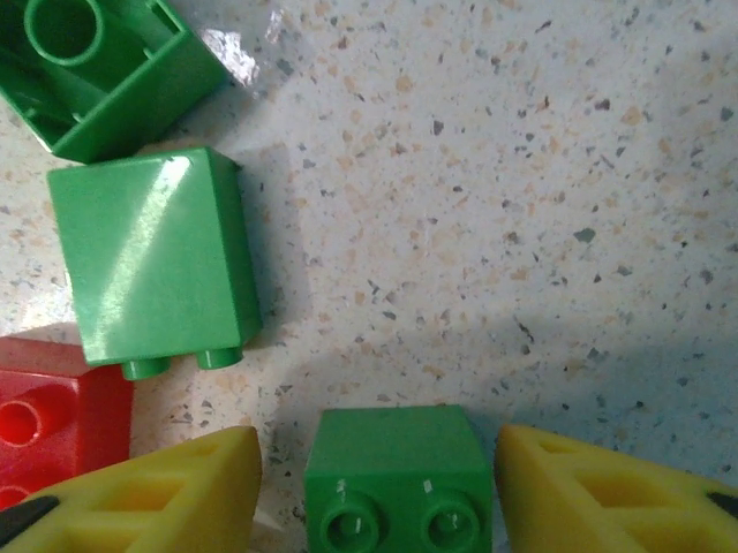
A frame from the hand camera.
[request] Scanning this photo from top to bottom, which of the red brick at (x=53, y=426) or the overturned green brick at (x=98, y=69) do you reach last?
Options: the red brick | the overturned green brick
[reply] the red brick
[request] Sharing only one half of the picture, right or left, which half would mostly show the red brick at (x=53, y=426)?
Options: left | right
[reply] left
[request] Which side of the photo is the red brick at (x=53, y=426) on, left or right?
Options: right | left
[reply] left
